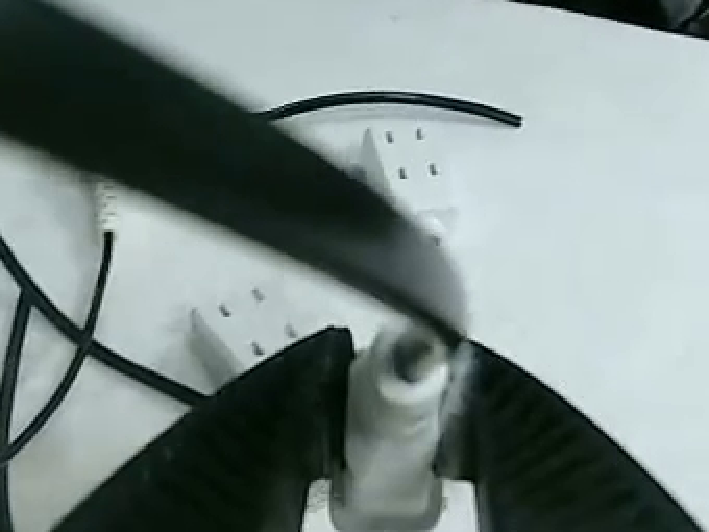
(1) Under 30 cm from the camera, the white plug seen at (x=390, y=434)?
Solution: Yes.
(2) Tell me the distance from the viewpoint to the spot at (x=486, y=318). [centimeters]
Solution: 33 cm or so.
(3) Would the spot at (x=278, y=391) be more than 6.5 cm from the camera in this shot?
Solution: Yes.
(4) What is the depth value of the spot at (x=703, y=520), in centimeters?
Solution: That's 28 cm.
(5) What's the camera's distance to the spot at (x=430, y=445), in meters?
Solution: It's roughly 0.13 m from the lens.
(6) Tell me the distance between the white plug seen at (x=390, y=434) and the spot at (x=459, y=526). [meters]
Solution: 0.16 m or so.
